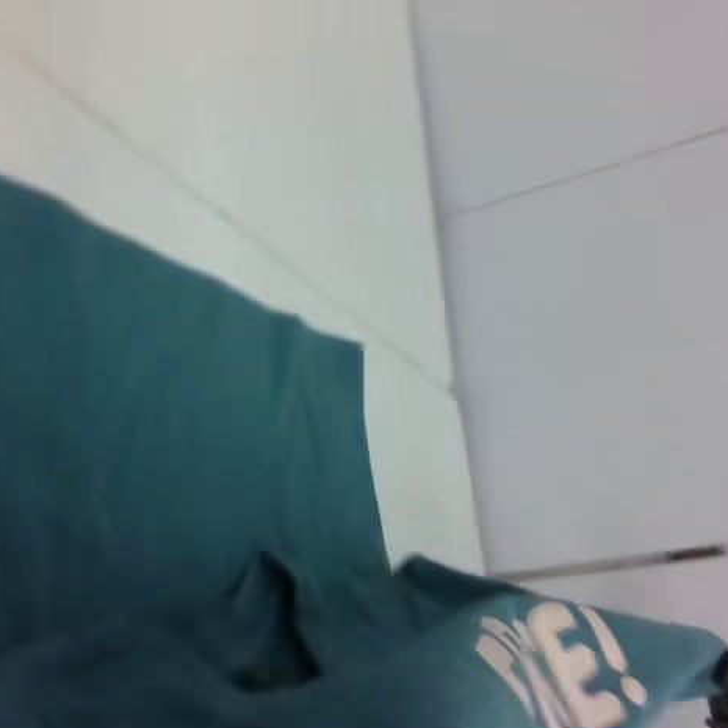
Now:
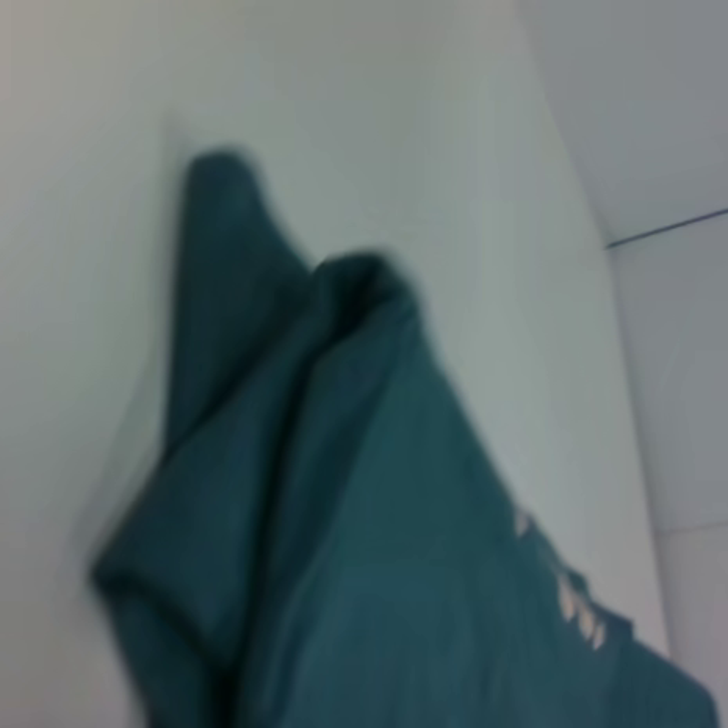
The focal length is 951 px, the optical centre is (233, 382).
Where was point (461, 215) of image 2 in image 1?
out of view
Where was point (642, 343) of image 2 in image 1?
[428, 28]
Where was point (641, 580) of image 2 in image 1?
[409, 272]
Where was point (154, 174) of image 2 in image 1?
out of view
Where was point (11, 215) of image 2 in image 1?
out of view
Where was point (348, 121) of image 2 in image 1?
out of view
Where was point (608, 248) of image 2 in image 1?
out of view
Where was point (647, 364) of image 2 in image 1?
[432, 50]
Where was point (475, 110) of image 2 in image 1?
out of view
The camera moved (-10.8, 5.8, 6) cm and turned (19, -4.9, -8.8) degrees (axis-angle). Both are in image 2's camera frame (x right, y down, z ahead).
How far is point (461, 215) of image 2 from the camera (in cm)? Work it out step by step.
In image 1: out of view, so can't triangulate
Depth ≈ 54.5 cm
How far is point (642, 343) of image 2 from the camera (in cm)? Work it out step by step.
In image 1: (428, 28)
Lens distortion: small
Without the rotation = (428, 28) rotated by (-19, 4.9, 8.8) degrees = (527, 392)
Parallax in x = 527 − 642 = -115 px
Pixels from centre = 527 − 233 = 294 px
Depth = (focal length × move right − pixels from centre × move ahead) / parallax = (951 × (-10.8) − 294 × 6) / (-115) = (-10270.8 − 1764) / (-115) = -12034.8 / (-115) = 104.7 cm
